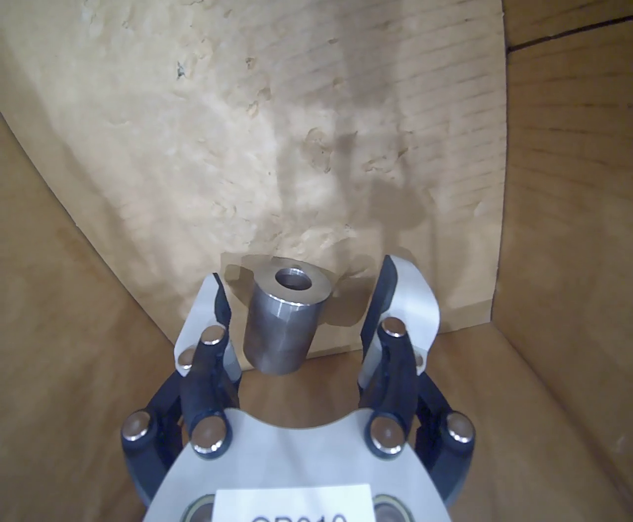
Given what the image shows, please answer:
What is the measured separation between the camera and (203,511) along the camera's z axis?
0.053 m

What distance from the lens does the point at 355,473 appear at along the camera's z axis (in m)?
0.059

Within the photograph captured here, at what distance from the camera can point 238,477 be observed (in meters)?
0.057

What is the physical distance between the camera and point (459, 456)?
6.7 centimetres

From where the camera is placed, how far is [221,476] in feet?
0.187

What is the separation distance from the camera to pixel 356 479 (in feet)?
0.190

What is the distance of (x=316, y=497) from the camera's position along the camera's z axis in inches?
2.15
